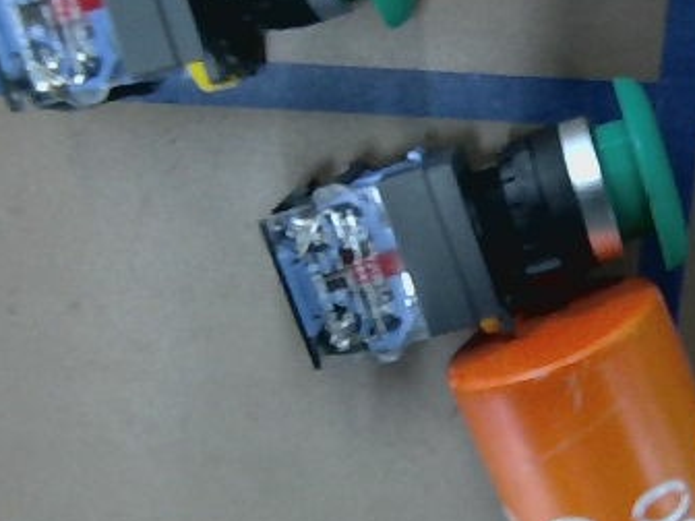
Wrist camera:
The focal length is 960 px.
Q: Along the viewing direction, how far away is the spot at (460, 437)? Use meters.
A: 0.22 m
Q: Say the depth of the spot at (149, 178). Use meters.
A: 0.22 m
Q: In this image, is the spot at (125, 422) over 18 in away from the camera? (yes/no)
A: no
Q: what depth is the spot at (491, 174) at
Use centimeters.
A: 18 cm
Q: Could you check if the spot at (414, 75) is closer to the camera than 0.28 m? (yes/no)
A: yes
